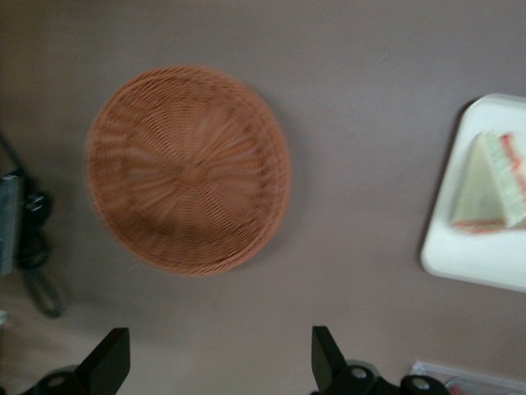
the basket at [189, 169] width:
29.4 cm
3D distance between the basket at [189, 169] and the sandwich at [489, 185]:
42.7 cm
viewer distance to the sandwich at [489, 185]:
43.5 cm
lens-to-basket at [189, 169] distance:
48.5 cm
